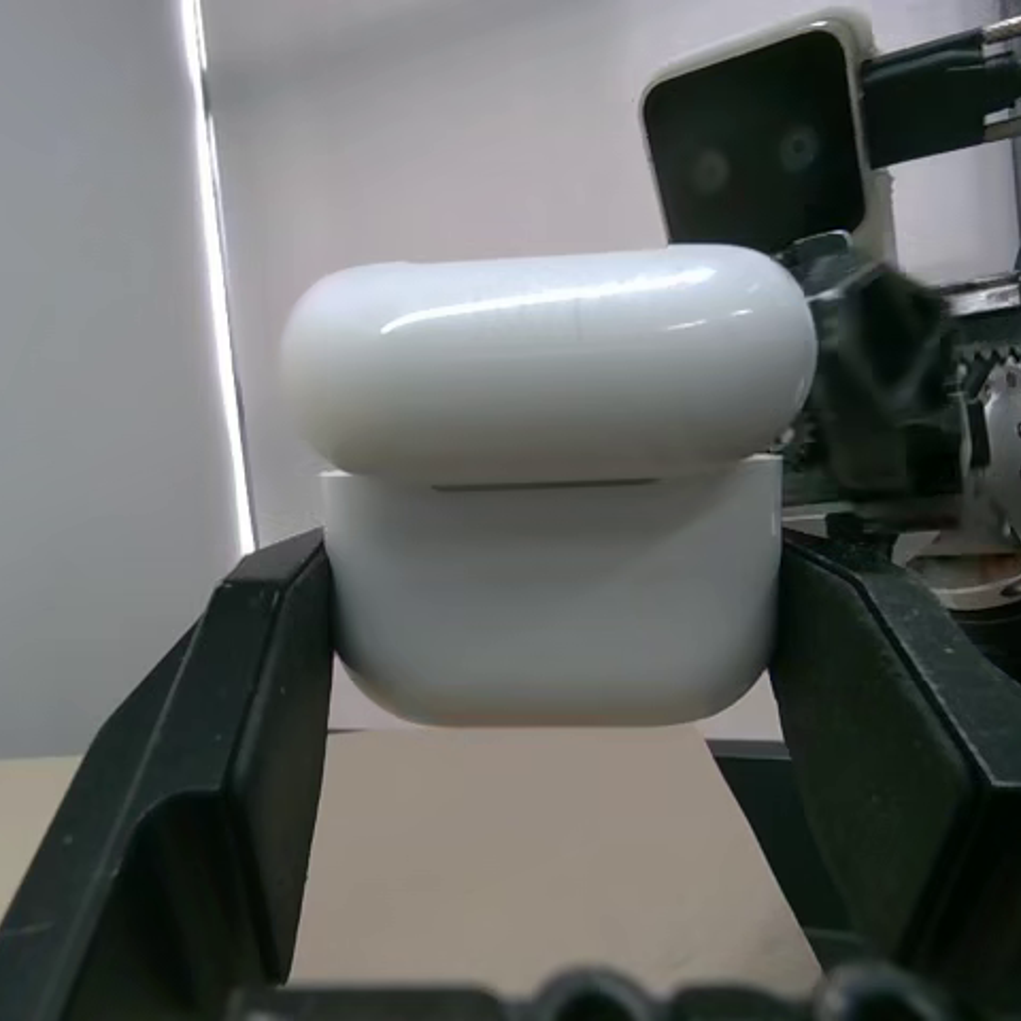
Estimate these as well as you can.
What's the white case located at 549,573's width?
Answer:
Approx. 4.7 centimeters.
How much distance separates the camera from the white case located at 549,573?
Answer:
Approx. 8.8 centimeters.
